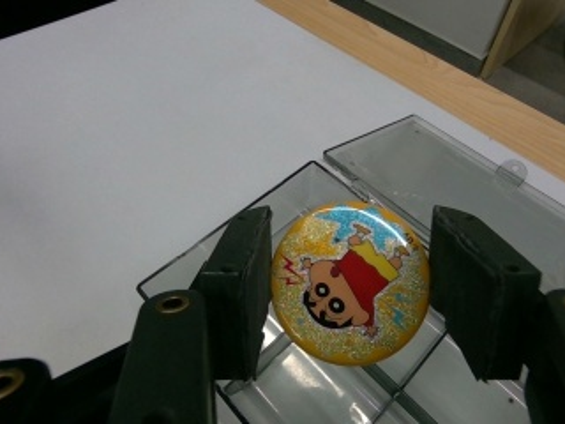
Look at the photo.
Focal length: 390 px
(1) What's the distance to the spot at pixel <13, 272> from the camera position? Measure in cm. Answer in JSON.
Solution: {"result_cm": 24.8}
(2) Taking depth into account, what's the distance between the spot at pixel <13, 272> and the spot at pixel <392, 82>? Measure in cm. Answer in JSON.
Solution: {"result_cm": 32.7}
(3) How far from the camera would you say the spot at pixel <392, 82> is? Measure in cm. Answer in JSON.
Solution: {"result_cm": 35.1}
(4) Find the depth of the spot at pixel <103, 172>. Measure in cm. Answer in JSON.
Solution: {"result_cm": 29.5}
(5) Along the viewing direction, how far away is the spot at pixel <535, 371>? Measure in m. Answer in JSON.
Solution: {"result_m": 0.063}
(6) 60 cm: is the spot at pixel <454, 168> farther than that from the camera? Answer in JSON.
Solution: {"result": false}
